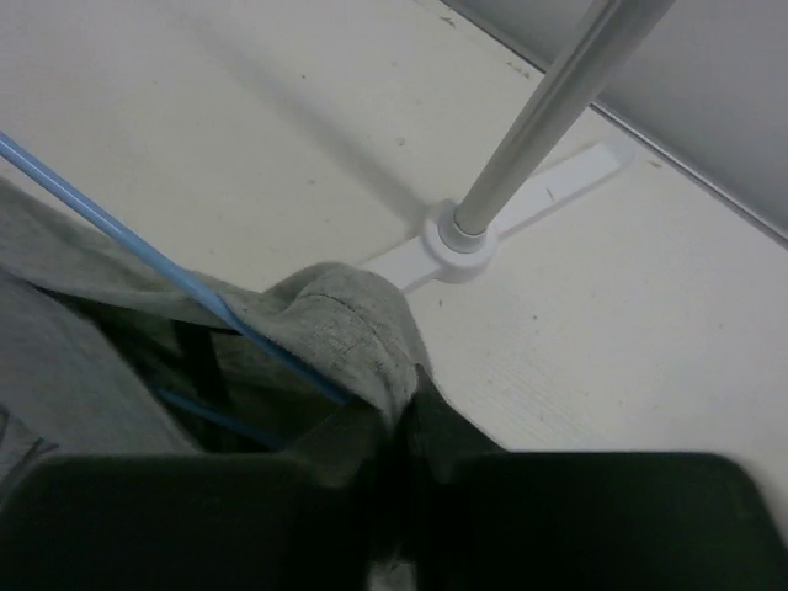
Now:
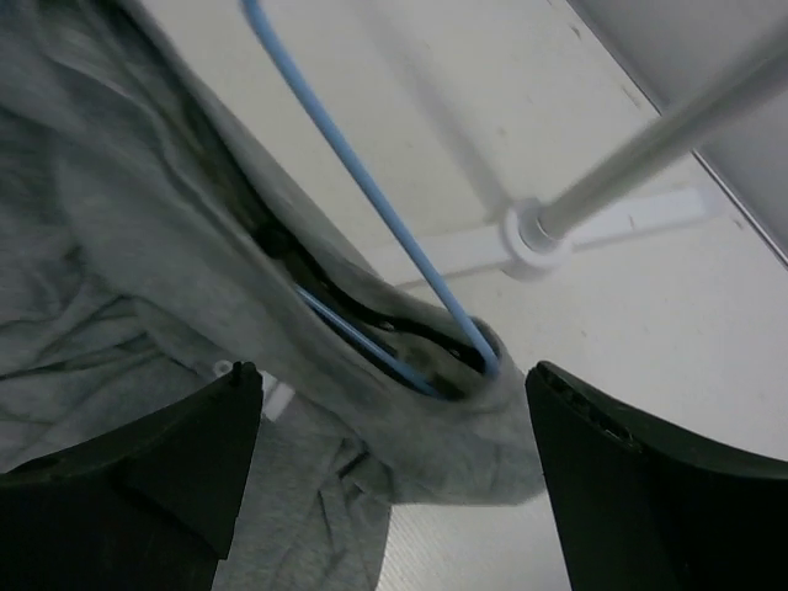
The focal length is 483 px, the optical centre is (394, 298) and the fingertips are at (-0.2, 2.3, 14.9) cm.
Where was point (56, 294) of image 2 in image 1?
out of view
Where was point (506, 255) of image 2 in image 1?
[435, 264]
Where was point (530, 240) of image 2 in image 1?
[453, 243]
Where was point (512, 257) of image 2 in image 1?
[441, 265]
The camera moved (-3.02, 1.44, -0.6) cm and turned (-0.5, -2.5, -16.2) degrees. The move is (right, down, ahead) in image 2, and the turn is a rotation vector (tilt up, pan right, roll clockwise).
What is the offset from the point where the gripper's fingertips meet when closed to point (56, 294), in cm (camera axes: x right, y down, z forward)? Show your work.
Same point in image 1: out of view, so can't triangulate
Depth by eye ≈ 25.5 cm
Right of the camera ≈ -18.0 cm
Down from the camera ≈ -0.2 cm
From the fingertips = (right, down, depth) - fingertips = (-18.0, -0.2, 25.5) - (-0.2, 2.3, 14.9) = (-17.8, -2.5, 10.6) cm
Is that point where the fingertips would close? no
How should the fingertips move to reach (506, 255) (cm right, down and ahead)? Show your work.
Same point in image 1: (435, 264)
Lens distortion: small
With the camera's turn undone = (435, 264) rotated by (0.5, 2.5, 16.2) degrees = (465, 275)
Parallax in x = 465 - 506 = -41 px
Pixels from centre = 465 - 394 = 71 px
Depth = (focal length * move right - pixels from centre * move ahead) / parallax = (483 * (-3.02) - 71 * (-0.6)) / (-41) = (-1458.66 - (-42.6)) / (-41) = -1416.06 / (-41) = 34.5 cm
Right of the camera = (x - centre x) * depth / focal length = (506 - 394) * 34.5 / 483 = 8.0 cm
Down from the camera = (y - centre y) * depth / focal length = (255 - 298) * 34.5 / 483 = -3.1 cm
From the fingertips = (right, down, depth) - fingertips = (8.0, -3.1, 34.5) - (-0.2, 2.3, 14.9) = (8.2, -5.4, 19.6) cm
Is that point where the fingertips would close? no
